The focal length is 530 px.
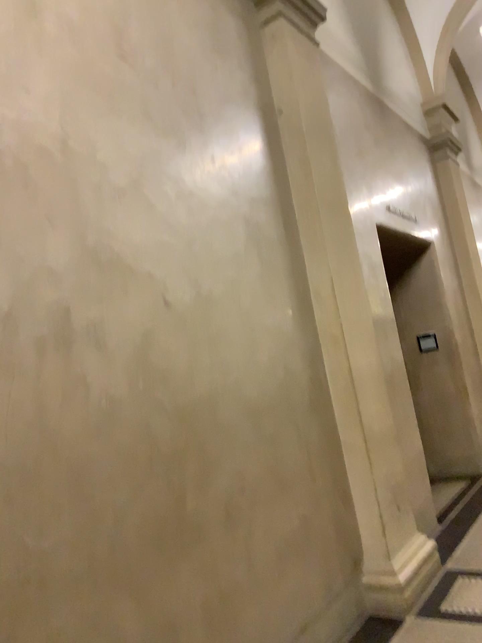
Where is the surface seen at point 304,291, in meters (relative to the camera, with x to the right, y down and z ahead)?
(0.42, -0.15, 3.50)

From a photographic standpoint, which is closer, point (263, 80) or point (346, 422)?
point (346, 422)

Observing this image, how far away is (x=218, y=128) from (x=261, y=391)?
1.53 meters

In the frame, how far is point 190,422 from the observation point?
7.88 ft

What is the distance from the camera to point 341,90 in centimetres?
493

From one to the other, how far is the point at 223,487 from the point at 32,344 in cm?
115

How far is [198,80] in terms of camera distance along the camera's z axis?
3.01m

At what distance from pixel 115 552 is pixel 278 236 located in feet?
6.91

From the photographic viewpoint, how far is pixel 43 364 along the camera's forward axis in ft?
6.05

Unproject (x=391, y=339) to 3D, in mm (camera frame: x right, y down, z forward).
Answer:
(1235, 200, 4340)

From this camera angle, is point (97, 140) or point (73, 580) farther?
point (97, 140)

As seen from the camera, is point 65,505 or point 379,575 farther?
point 379,575

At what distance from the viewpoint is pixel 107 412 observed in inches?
79.9

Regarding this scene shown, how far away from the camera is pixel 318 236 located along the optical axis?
355cm

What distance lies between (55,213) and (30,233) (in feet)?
0.50

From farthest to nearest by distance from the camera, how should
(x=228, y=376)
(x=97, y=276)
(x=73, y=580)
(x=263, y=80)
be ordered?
(x=263, y=80) → (x=228, y=376) → (x=97, y=276) → (x=73, y=580)

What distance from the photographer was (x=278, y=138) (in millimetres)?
3598

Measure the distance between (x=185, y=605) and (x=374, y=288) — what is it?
280 cm

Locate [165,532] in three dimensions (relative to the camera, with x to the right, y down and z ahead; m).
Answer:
(-0.30, 0.87, 2.14)

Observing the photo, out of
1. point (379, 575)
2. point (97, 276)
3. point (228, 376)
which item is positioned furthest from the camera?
point (379, 575)

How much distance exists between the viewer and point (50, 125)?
6.81ft

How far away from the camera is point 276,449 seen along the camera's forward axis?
289 cm

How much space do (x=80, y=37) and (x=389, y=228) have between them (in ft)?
11.2
